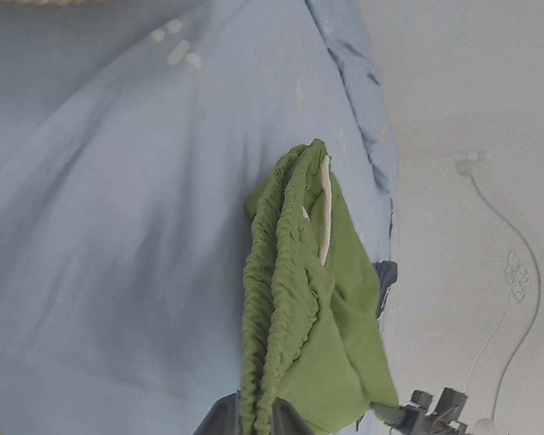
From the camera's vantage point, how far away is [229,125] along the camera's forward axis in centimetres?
20.1

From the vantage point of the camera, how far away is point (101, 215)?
106 mm

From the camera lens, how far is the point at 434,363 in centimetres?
76.5

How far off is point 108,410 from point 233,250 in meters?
0.132

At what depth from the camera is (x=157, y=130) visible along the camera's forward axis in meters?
0.139

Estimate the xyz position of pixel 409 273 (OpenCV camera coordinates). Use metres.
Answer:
(0.597, 0.223, 1.031)

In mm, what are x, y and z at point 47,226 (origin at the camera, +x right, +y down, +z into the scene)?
(-92, 0, 84)

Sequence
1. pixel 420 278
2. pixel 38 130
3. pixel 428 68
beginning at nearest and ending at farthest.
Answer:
1. pixel 38 130
2. pixel 420 278
3. pixel 428 68

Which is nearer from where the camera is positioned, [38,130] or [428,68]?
[38,130]

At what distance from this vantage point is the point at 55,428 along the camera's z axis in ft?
0.207

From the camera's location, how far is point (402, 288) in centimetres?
100.4

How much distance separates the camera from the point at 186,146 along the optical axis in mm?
158

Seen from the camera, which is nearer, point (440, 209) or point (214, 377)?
point (214, 377)

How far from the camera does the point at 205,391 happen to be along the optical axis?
142mm

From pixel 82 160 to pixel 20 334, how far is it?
7.9cm

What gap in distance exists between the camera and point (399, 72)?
148.3 cm

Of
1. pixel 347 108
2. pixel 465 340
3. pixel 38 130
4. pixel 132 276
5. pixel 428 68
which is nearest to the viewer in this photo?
pixel 38 130

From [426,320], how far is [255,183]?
994 mm

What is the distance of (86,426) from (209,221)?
0.139 m

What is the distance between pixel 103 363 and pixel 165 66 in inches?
6.75

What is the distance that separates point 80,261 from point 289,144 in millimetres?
250

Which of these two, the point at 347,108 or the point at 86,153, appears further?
the point at 347,108

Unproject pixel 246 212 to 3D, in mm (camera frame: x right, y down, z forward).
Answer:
(-21, -5, 208)
